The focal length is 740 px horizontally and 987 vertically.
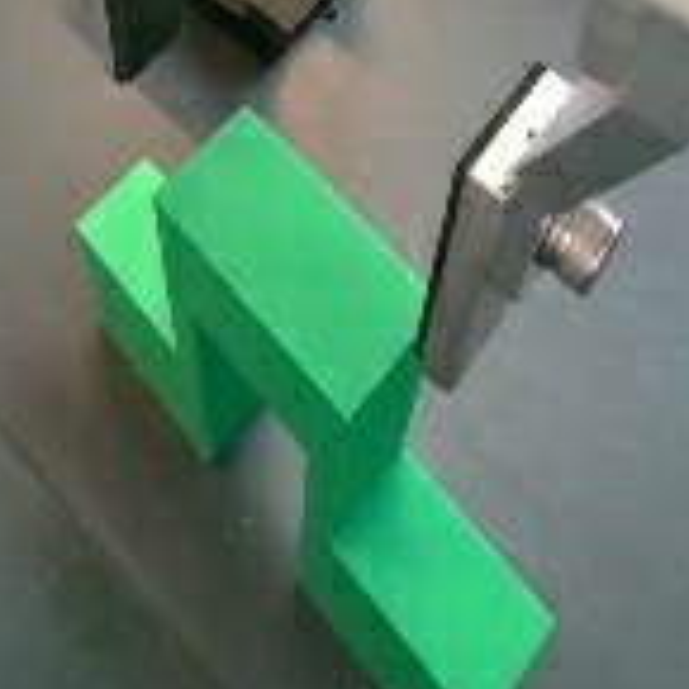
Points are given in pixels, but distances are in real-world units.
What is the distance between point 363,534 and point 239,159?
8.0cm

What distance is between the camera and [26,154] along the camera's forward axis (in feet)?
0.97

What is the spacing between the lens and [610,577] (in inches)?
9.78

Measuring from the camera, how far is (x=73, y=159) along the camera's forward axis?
29.5cm

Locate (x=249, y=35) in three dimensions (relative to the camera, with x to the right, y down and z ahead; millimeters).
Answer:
(-43, -105, 330)

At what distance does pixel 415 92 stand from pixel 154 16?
179 millimetres

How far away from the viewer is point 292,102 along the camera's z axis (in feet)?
1.04

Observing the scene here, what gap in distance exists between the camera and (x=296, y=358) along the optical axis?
0.15 m

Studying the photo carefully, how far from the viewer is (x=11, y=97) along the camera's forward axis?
0.31 meters

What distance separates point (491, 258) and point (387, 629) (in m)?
0.10

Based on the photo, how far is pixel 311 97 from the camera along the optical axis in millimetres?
319

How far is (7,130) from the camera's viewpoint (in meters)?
0.30

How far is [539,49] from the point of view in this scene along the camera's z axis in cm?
33.9

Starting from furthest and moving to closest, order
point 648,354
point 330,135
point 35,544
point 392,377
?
point 330,135
point 648,354
point 35,544
point 392,377

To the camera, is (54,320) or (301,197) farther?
(54,320)

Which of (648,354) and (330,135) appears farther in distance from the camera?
(330,135)

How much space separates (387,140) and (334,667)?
16.2cm

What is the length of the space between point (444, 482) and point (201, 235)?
0.12 metres

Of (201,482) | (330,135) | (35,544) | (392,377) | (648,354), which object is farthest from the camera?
(330,135)

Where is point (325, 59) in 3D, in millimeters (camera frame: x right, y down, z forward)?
(-9, -95, 328)

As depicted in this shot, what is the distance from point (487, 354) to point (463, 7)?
0.14 meters

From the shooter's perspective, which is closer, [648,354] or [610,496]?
[610,496]

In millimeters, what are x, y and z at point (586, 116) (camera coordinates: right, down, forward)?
(31, -22, 100)
